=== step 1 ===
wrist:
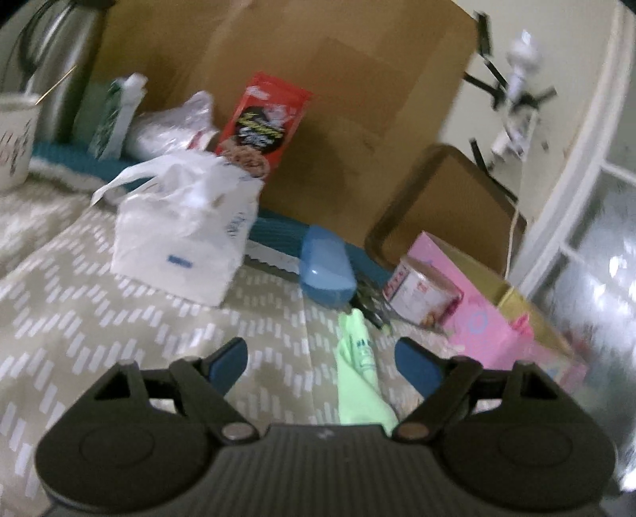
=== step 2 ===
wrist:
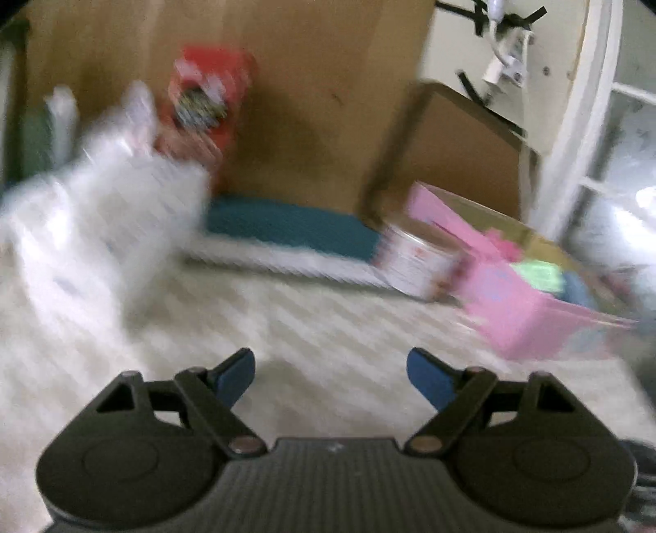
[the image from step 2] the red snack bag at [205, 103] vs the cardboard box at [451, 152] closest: The red snack bag.
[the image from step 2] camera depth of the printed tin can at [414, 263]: 26.2 centimeters.
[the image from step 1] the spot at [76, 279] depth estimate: 13.7 centimeters.
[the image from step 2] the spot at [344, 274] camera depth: 26.8 centimeters.
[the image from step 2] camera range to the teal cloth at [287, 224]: 33.4 centimeters.
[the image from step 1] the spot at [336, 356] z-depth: 21.1 centimeters.
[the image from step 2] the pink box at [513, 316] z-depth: 22.5 centimeters.
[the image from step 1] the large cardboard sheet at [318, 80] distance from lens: 41.0 centimeters.
